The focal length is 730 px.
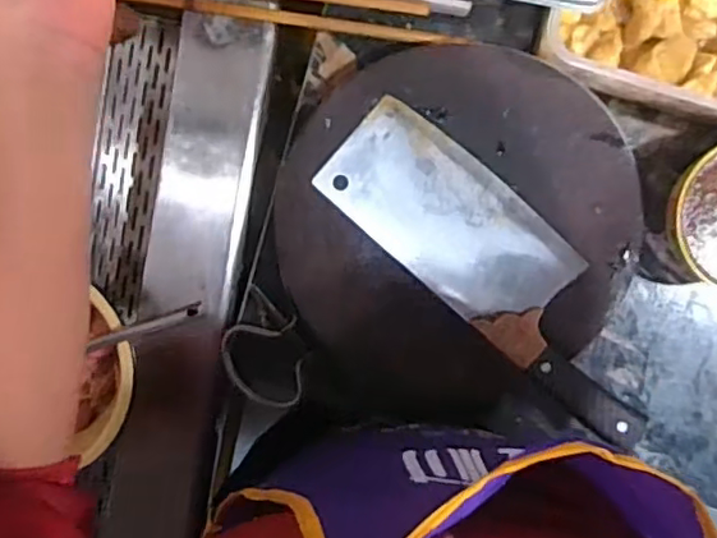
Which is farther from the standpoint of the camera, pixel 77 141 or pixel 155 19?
pixel 155 19

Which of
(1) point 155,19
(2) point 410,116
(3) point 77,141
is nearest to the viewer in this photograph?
(3) point 77,141

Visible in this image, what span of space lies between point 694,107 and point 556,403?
8.71 inches

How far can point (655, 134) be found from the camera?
1.807 feet

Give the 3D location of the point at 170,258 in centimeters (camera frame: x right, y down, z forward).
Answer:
(-13.9, -0.7, 53.8)

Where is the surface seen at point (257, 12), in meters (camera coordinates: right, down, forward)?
(-0.073, -0.183, 0.532)

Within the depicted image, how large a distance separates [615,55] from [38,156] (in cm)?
36.6

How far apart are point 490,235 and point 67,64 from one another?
0.988ft

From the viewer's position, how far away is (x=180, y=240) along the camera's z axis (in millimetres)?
538

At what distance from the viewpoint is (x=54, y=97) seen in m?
0.299

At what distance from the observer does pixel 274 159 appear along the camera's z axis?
544 mm

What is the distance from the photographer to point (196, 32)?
0.521 meters

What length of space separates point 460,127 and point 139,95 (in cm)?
25.1

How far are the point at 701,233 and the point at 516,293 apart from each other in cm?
13.4

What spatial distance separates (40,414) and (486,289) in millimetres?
298

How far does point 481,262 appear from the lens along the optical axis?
0.510 meters

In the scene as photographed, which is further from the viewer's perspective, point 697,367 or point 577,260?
point 697,367

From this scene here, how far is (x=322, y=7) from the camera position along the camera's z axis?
1.767 feet

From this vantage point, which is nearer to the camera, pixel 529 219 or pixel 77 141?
pixel 77 141

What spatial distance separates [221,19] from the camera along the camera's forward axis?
523 millimetres

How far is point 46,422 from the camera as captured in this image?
34.2 centimetres

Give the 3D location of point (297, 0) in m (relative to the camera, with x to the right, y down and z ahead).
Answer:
(-0.045, -0.193, 0.536)

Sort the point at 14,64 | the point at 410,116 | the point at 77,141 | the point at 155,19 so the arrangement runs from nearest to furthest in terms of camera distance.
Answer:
the point at 14,64 < the point at 77,141 < the point at 410,116 < the point at 155,19
